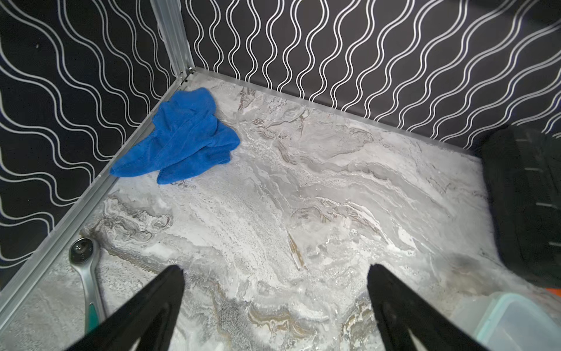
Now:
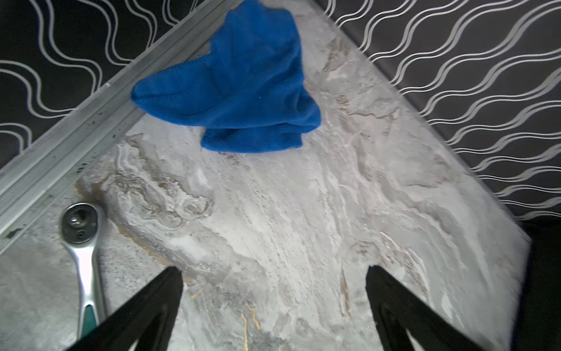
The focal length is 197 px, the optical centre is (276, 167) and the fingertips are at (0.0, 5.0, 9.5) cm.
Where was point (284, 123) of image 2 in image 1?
[204, 147]
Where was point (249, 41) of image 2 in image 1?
[176, 113]
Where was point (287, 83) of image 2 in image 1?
[200, 124]
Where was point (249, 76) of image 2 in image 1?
[176, 130]
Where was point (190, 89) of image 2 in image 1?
[145, 153]
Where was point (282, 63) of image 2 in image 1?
[197, 115]
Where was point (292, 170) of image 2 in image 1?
[229, 178]
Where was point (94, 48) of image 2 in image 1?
[86, 154]
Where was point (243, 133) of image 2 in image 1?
[183, 165]
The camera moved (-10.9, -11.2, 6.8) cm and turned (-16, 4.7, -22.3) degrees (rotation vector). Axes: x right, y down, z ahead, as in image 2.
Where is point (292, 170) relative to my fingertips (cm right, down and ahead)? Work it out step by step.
Same point in image 1: (229, 178)
Lens distortion: small
Corrected for the turn = (229, 178) rotated by (16, -4.7, 22.3) degrees = (220, 100)
Shift in x = 220 - 292 = -72 px
Pixels from centre = 220 - 276 = -56 px
Depth = (focal length * move right - pixels from centre * move ahead) / shift = (197 * (-10.9) - (-56) * 6.8) / (-72) = (-2147.3 - (-380.8)) / (-72) = -1766.5 / (-72) = 24.5 cm
Right of the camera ~ 1.9 cm
Down from the camera ~ 0.5 cm
Offset = (right, down, depth) - fingertips = (1.9, 0.5, 24.5) - (0.0, 5.0, 9.5) = (1.9, -4.5, 15.0) cm
Between the fingers? no
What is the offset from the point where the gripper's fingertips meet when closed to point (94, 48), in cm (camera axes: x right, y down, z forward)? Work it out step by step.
Same point in image 1: (86, 154)
Lens distortion: small, but non-square pixels can throw off triangulation
Depth ~ 17.4 cm
Right of the camera ~ -16.2 cm
Down from the camera ~ -9.9 cm
Offset = (right, down, depth) - fingertips = (-16.2, -9.9, 17.4) - (0.0, 5.0, 9.5) = (-16.2, -14.9, 7.9) cm
Between the fingers? no
